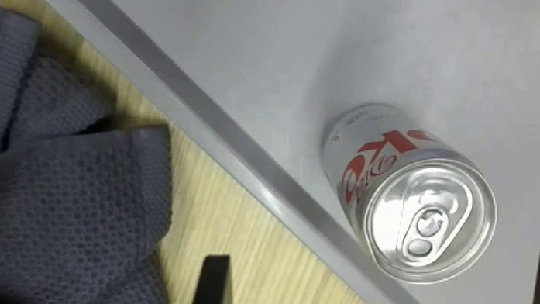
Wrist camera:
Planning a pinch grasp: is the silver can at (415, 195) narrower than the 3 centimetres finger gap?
No.
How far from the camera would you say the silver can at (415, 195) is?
219 millimetres.
